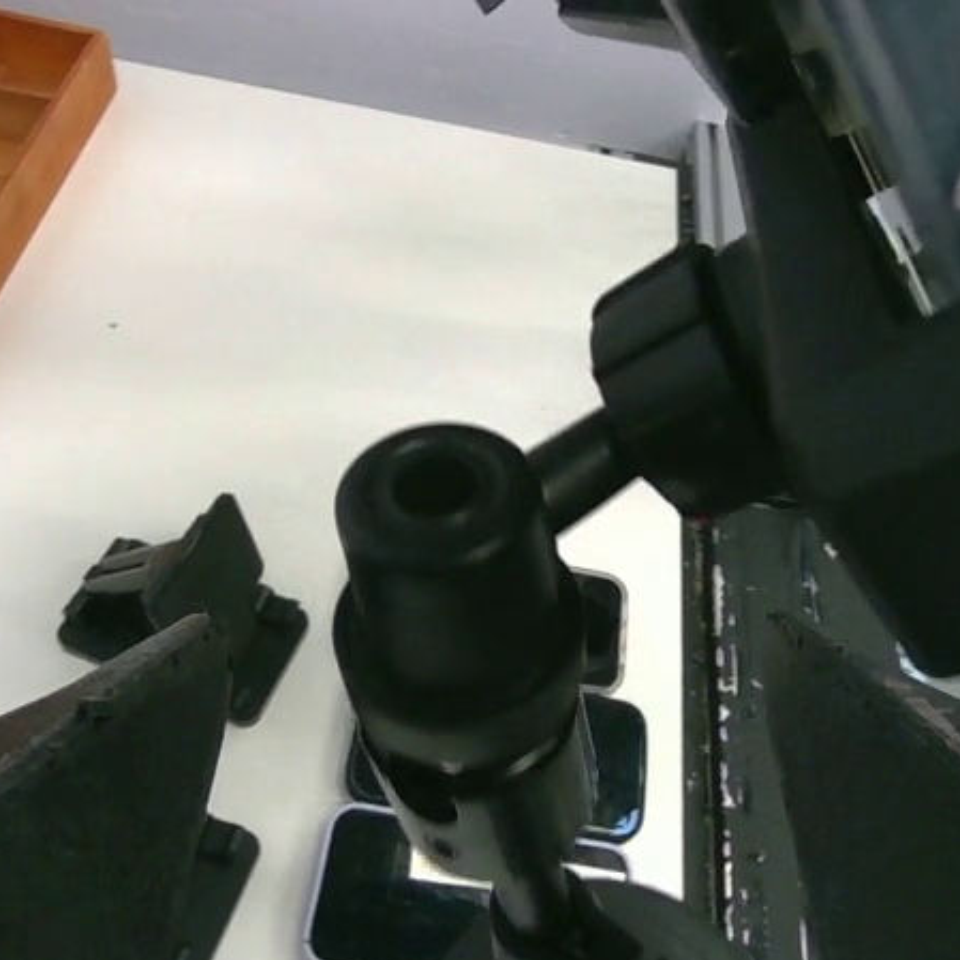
Prompt: The phone @ (392, 909) is to the right of the end effector, true? Return a boolean.
Response: False

Prompt: How much more must the gripper move forward for its fingers to be level with the phone @ (392, 909)?
Response: Approximately 4.9 cm

